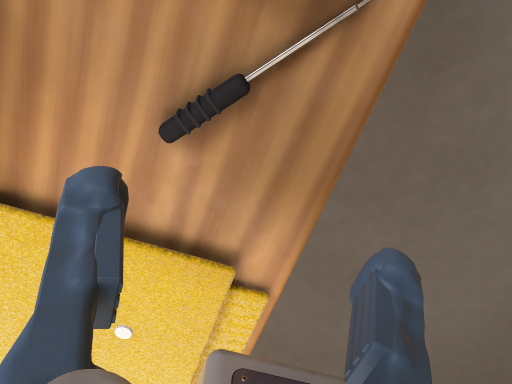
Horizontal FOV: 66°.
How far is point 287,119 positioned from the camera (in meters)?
0.43

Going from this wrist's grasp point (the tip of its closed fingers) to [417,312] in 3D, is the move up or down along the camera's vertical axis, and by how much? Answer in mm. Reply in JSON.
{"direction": "down", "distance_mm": 19}

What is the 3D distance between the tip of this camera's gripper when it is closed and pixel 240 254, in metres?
0.41

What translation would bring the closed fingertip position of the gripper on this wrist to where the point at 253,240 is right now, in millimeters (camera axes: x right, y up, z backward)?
(-1, -49, -391)

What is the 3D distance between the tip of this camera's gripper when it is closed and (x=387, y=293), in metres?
0.04

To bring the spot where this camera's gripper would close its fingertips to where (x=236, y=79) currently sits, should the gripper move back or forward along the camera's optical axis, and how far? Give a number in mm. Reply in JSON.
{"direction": "forward", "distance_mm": 270}

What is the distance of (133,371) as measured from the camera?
1.990ft

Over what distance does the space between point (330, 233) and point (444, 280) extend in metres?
0.49

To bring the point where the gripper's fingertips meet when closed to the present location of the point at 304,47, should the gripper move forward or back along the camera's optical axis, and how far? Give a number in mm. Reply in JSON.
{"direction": "forward", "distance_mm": 272}

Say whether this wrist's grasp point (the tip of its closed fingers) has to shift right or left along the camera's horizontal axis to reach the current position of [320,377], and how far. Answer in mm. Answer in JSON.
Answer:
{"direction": "right", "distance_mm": 46}

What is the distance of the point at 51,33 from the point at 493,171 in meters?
1.29

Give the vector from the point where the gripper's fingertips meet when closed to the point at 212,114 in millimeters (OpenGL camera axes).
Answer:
(-42, 94, -285)

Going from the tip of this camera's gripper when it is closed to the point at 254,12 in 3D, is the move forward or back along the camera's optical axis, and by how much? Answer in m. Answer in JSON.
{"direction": "forward", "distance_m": 0.257}

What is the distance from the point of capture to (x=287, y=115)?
0.43 metres

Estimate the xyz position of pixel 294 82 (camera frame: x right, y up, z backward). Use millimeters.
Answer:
(40, 114, -411)

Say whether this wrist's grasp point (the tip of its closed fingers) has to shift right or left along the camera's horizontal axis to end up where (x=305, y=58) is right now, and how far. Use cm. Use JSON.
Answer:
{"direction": "right", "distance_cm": 5.3}

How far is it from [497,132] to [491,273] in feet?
1.86

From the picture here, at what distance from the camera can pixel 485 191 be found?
1287 mm

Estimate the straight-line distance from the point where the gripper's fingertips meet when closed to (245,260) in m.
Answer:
0.41

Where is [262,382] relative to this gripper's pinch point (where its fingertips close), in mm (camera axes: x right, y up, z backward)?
(7, -106, -125)
